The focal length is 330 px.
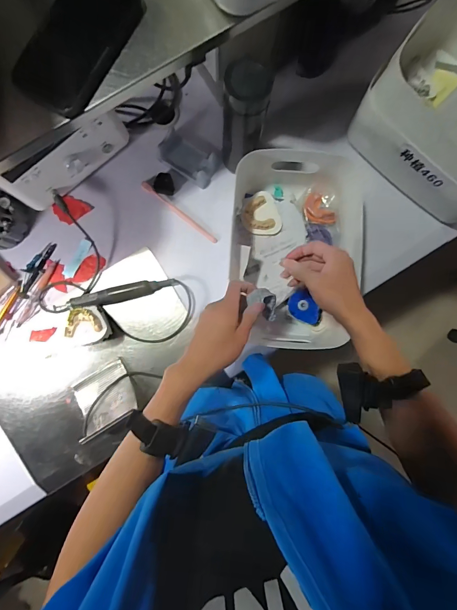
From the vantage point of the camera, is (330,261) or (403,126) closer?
(330,261)

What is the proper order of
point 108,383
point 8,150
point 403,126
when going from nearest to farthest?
point 8,150, point 403,126, point 108,383

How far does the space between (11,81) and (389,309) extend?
1.65m

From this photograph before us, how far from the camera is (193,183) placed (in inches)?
24.38

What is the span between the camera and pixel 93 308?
1.925 feet

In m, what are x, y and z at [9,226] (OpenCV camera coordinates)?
(-0.378, -0.136, 0.567)

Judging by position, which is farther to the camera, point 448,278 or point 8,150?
point 448,278

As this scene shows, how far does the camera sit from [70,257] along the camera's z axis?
2.019 feet

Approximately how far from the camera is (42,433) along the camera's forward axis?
620 mm

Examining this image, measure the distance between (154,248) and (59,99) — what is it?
10.87 inches

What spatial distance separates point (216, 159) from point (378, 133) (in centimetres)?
28.2

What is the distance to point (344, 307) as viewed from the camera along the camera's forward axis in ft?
1.41

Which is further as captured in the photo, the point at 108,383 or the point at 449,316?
the point at 449,316

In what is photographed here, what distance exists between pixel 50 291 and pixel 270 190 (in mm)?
452

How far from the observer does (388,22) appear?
2.058ft

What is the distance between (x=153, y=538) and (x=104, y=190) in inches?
21.96

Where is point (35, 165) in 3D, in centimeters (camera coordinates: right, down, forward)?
(-30.8, -22.2, 52.2)

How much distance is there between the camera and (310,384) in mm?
591

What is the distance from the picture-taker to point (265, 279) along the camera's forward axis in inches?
24.03

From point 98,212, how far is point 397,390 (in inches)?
22.45

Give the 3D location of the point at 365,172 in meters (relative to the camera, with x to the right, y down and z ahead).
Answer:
(0.245, -0.237, 0.581)

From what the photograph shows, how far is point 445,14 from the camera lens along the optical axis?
47.8cm

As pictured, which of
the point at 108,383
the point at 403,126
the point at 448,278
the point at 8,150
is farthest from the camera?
the point at 448,278
